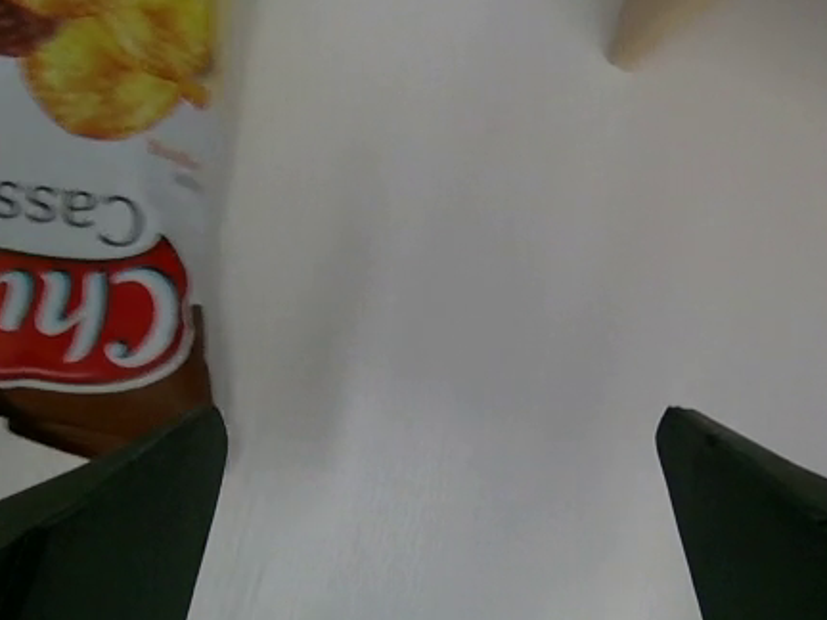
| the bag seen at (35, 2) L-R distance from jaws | 14.6 centimetres left |
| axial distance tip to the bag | 17.0 centimetres |
